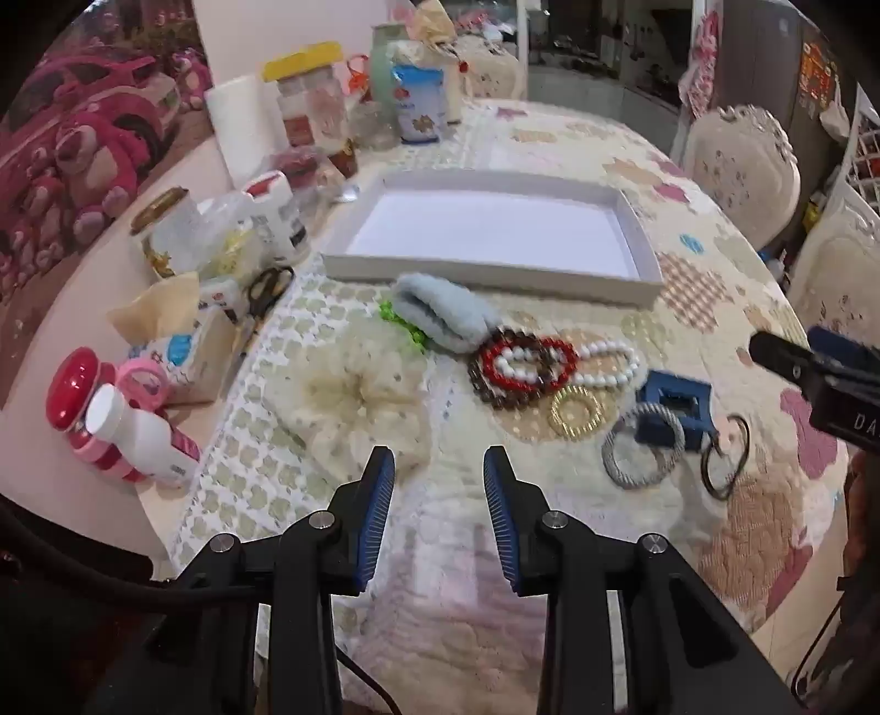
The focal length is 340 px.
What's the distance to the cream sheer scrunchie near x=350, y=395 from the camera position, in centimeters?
22.7 cm.
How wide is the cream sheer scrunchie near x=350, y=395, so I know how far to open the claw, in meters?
0.099 m.
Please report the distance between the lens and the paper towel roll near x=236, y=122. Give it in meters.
0.317 m.
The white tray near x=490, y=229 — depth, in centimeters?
36.2 cm.
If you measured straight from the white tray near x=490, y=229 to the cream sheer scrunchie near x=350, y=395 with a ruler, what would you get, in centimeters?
25.4 cm.
